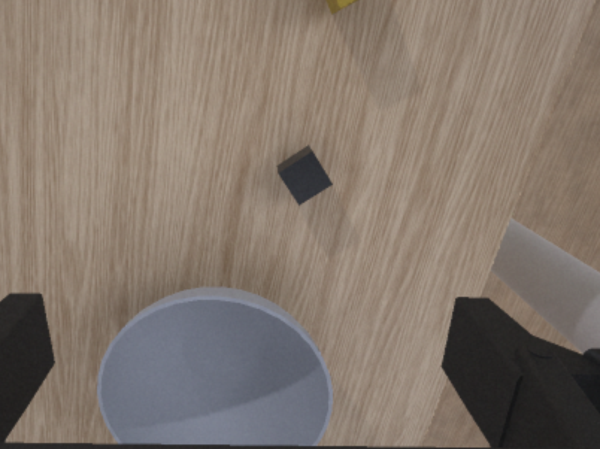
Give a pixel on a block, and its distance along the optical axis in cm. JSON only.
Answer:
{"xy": [303, 175], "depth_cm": 35.1}

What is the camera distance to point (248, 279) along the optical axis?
40.4 centimetres

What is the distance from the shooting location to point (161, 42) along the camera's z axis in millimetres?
343

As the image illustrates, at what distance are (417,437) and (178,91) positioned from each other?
388mm

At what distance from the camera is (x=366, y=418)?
45.8 centimetres

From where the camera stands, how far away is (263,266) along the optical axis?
0.40m

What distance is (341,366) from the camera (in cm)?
43.8

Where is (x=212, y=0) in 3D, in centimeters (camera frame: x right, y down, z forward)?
(-6.2, -15.4, 33.8)

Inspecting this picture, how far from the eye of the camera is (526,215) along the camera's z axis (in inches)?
44.80

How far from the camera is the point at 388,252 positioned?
406mm

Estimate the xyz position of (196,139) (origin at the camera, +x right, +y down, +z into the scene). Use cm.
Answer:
(-8.0, -6.5, 36.5)

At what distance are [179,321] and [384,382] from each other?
199 mm

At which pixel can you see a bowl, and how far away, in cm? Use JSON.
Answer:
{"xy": [215, 375], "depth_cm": 42.7}

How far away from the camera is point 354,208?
1.286ft

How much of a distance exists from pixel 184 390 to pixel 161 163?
0.21 m
